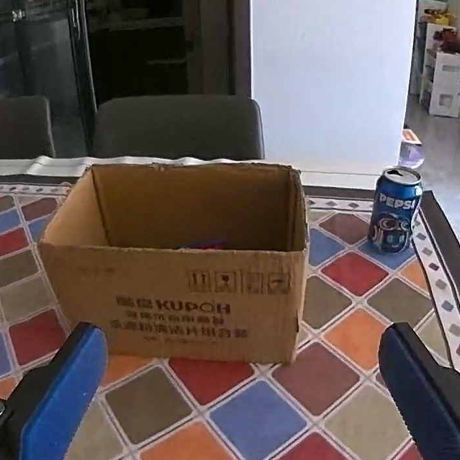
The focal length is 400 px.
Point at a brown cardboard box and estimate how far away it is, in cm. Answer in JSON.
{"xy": [130, 266], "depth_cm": 31.5}
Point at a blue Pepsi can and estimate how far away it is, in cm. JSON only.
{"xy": [398, 189], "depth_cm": 47.8}
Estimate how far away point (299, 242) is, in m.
0.353
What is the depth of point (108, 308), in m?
0.349
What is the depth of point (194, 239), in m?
0.475
